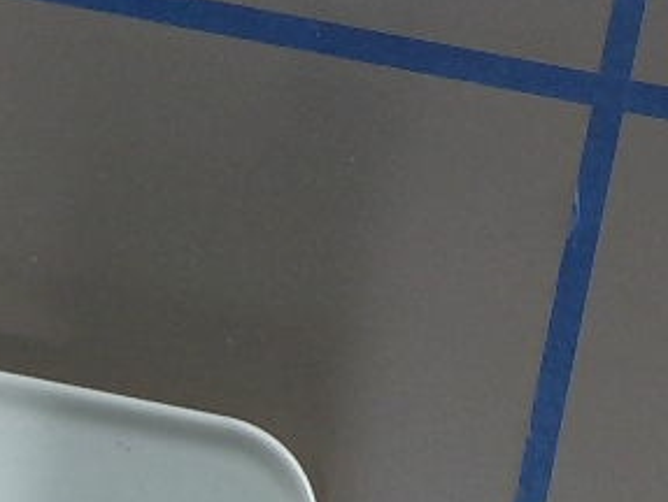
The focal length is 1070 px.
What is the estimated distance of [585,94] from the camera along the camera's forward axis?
32.9 cm

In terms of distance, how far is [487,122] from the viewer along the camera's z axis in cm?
33.2

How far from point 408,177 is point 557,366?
0.075 meters

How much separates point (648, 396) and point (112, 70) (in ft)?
0.642

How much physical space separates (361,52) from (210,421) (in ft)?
0.406

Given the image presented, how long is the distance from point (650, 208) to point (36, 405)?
0.657ft

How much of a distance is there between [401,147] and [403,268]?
0.038m

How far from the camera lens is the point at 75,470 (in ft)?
1.121

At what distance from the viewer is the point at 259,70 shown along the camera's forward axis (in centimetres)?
33.9

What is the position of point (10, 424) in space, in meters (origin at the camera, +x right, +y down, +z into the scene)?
(-0.099, 0.054, 0.344)

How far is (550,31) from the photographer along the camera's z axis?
1.084ft

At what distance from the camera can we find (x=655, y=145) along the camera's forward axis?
32.7cm

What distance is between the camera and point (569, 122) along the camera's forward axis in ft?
1.083

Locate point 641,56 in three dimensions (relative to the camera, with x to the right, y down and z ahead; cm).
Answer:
(9.6, -6.1, 32.7)

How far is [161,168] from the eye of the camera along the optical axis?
34.3cm

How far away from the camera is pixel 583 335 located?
0.330 m

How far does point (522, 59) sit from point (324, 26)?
62 mm

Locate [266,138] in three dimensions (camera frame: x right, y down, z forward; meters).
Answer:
(-0.021, -0.035, 0.339)
